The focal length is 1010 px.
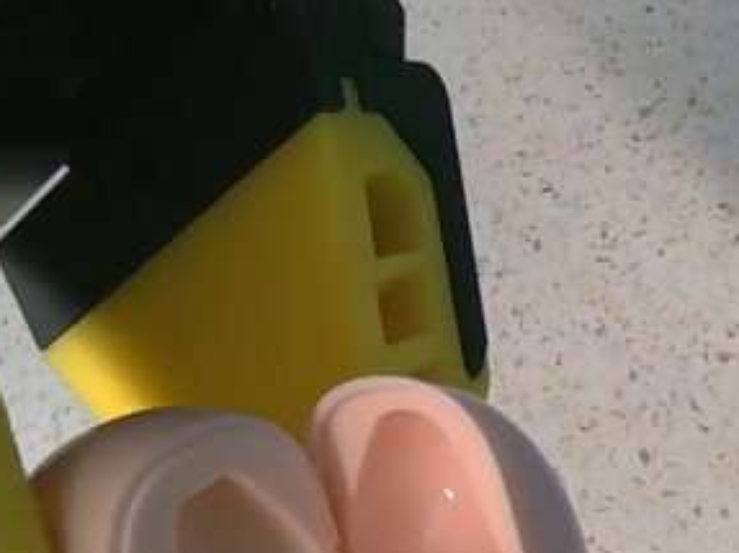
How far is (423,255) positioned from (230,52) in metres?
0.030

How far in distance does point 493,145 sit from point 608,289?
6.8 centimetres

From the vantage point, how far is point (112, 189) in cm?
12.7

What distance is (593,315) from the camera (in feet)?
0.953

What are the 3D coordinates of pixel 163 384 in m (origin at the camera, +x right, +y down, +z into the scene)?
(-0.024, 0.013, 0.126)

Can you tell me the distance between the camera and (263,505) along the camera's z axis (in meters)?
0.084

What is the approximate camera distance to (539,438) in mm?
283

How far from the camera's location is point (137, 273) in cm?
12.6

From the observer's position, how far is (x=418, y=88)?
0.397 feet

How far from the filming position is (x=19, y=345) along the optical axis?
0.388 metres

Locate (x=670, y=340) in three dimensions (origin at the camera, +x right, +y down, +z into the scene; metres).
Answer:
(0.085, 0.018, 0.276)

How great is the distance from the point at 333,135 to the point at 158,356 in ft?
0.120

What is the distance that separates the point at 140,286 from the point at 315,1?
0.040 metres

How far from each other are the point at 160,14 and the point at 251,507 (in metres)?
0.061

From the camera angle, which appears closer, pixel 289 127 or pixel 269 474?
pixel 269 474

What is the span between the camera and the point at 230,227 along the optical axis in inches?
4.60

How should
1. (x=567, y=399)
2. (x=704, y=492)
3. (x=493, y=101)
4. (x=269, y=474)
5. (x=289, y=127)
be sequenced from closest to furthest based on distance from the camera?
(x=269, y=474) < (x=289, y=127) < (x=704, y=492) < (x=567, y=399) < (x=493, y=101)

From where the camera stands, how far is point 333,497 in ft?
0.288

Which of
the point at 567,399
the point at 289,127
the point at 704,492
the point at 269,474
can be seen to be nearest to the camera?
the point at 269,474

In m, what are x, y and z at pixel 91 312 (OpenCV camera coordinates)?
(-0.034, 0.005, 0.132)

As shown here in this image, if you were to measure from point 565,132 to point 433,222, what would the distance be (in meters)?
0.213
